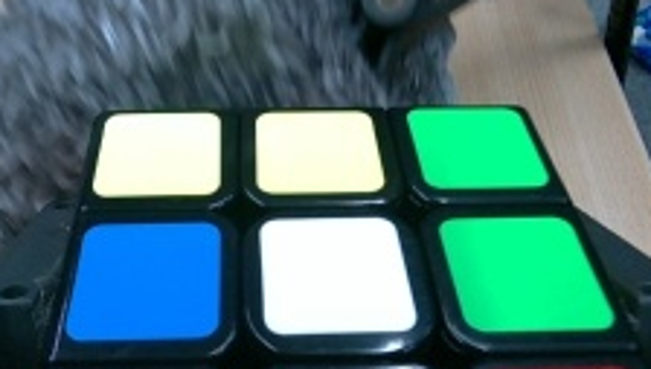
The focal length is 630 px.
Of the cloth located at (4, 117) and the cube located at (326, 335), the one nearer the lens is the cube.
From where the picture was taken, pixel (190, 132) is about 8.9cm away.
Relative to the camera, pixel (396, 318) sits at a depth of 7.0cm.
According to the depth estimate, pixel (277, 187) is 8.3cm from the camera.
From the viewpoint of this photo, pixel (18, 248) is 7.9cm away.
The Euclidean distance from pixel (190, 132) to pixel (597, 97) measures 23.4cm.
